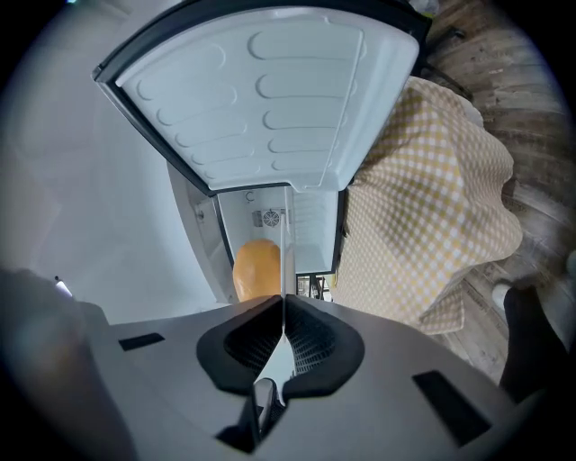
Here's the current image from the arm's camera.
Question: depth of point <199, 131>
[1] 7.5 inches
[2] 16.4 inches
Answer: [1]

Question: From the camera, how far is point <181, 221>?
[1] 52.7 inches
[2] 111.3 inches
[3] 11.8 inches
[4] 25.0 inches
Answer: [1]

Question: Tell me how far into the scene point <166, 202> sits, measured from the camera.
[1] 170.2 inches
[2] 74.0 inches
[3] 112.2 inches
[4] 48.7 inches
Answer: [4]

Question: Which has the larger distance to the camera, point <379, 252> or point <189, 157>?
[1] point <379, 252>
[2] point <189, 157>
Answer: [1]

